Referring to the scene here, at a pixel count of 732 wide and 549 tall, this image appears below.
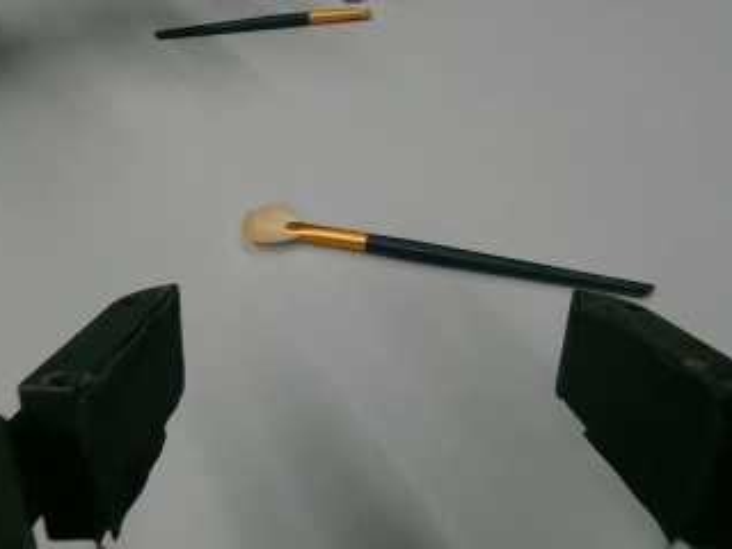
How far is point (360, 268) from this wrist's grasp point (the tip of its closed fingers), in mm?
88

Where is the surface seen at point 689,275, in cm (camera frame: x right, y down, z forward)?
(11.9, 0.0, 19.4)

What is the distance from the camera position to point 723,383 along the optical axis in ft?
0.235

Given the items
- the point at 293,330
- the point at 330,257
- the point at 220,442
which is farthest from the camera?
the point at 330,257

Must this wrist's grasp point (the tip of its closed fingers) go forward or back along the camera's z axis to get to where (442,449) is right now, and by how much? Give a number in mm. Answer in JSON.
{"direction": "forward", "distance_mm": 42}

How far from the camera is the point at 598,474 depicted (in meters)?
0.150

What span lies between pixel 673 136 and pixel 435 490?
205 millimetres

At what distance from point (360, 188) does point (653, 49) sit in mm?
200

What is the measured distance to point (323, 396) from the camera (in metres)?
0.165

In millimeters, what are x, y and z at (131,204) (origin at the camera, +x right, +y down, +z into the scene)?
(-112, -34, 228)

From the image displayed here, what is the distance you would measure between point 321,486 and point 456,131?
0.598 ft

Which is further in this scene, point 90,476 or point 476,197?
point 476,197

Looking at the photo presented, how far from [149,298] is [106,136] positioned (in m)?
0.221

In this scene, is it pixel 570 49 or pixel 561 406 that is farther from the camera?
pixel 570 49

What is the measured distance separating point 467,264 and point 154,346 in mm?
138

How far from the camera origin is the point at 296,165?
24.2cm

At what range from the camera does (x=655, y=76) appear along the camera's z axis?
27.9 cm

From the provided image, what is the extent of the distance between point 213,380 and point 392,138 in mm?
150

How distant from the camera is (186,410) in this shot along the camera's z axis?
163 millimetres

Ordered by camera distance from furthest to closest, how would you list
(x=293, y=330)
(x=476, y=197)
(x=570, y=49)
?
(x=570, y=49) → (x=476, y=197) → (x=293, y=330)

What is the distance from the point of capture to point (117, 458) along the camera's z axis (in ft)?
0.229

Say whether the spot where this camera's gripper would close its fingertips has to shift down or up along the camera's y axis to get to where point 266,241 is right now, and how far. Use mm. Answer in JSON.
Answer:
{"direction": "up", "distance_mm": 22}

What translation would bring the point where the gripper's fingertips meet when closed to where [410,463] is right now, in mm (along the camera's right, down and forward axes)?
(15, 49, 39)

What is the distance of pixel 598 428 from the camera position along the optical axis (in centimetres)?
9.3

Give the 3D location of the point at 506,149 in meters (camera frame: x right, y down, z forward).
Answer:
(0.066, -0.060, 0.244)

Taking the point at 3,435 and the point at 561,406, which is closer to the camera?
the point at 3,435

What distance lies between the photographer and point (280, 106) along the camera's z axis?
27.5 centimetres
